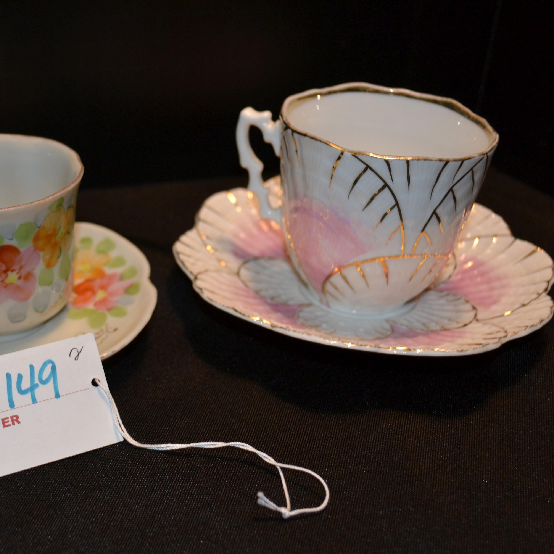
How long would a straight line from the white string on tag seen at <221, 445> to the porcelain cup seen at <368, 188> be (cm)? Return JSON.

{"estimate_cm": 9.4}

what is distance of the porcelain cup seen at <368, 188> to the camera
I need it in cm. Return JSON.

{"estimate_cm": 28.4}

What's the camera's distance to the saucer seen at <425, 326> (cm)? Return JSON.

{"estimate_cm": 30.6}

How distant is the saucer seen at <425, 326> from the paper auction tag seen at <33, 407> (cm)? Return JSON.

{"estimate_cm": 13.7}

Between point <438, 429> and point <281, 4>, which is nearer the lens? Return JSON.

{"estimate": "point <438, 429>"}

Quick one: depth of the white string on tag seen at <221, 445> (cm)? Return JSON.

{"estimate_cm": 27.7}

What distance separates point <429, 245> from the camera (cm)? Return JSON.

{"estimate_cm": 29.6}

